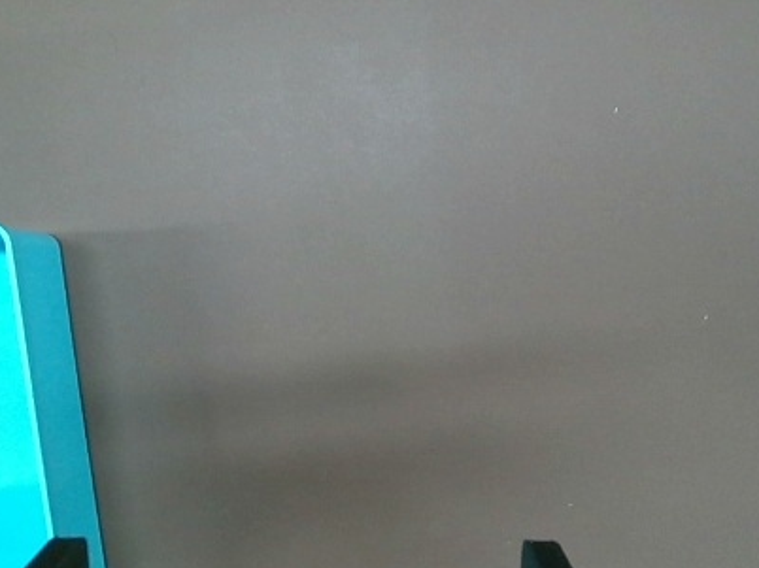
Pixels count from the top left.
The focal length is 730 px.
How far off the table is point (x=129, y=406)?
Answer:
approximately 0.0cm
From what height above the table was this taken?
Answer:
approximately 55.3cm
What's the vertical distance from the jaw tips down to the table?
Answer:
approximately 39.5cm
